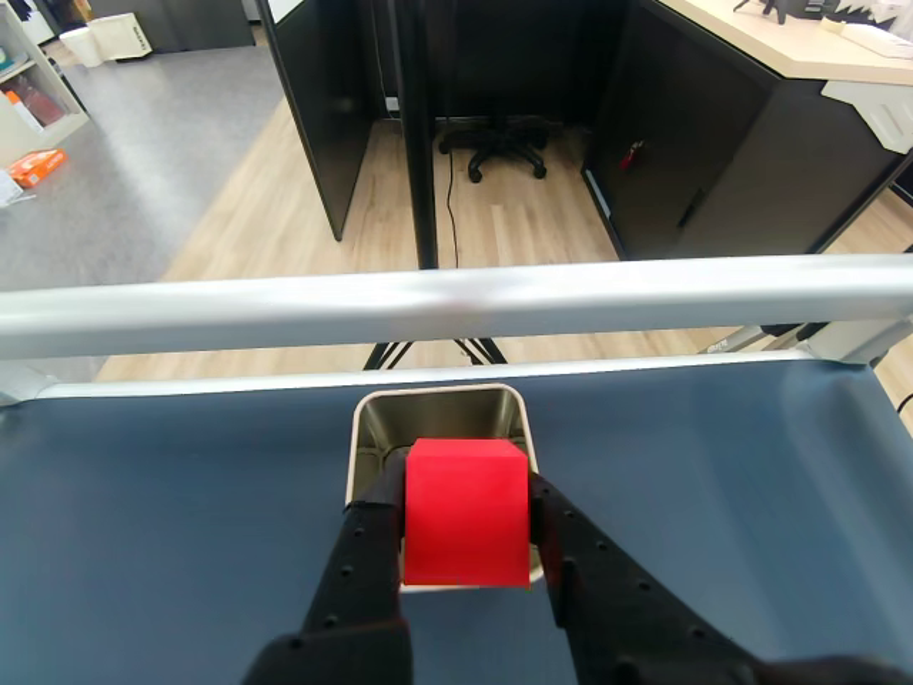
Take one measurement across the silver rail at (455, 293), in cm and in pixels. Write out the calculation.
True size: about 4.1 cm
Edge pixels: (454, 269), (457, 336)
Size in the image = sqrt((457 - 454)^2 + (336 - 269)^2) = 67 px
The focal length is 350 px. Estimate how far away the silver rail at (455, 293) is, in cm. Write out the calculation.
Depth = focal length * true size / size in the image = 350 * 4.1 / 67 = 21.4 cm
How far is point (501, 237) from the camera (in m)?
1.63
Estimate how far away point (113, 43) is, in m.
3.12
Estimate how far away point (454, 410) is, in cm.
18.7
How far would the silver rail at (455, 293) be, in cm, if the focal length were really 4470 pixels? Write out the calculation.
Depth = focal length * true size / size in the image = 4470 * 4.1 / 67 = 273.5 cm
